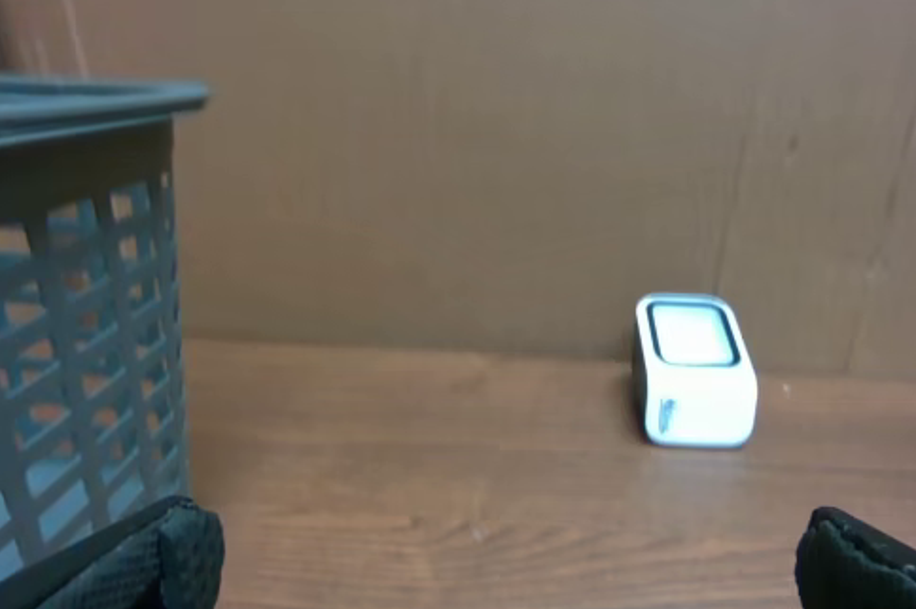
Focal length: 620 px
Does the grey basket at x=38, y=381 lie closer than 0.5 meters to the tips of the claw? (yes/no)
yes
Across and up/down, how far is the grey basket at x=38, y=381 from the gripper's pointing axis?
left: 0.175 meters and down: 0.051 meters
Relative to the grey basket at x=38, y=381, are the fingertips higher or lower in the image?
lower
